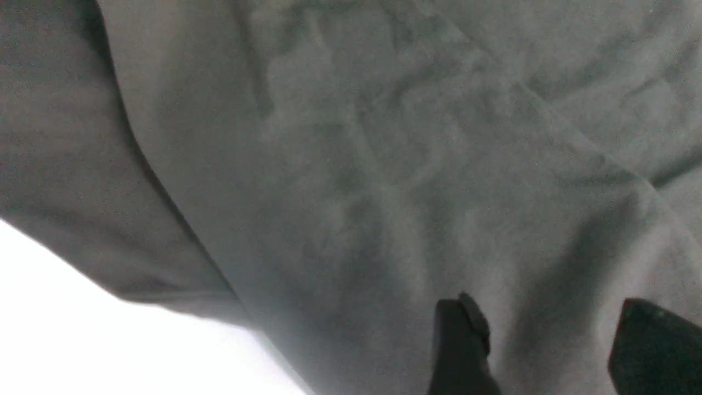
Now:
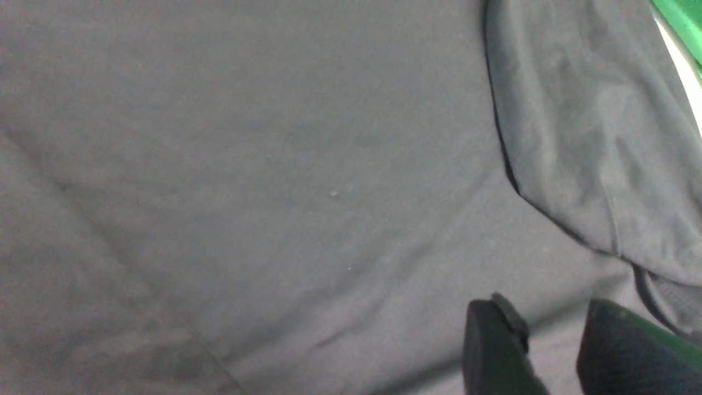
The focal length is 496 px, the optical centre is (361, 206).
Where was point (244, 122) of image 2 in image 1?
out of view
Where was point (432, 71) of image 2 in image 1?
out of view
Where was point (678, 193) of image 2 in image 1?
out of view
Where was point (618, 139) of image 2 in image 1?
out of view
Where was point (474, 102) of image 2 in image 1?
out of view
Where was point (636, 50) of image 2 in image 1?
out of view
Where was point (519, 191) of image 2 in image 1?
out of view
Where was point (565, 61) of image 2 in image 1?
out of view
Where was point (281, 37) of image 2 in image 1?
out of view
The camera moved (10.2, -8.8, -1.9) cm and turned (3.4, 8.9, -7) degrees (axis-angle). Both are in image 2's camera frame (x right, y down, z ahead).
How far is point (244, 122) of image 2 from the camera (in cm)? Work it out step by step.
Match in image 1: out of view, so can't triangulate
Estimated depth ~ 28.3 cm
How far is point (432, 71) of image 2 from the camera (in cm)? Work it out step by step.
Match in image 1: out of view, so can't triangulate
Estimated depth ~ 31.5 cm
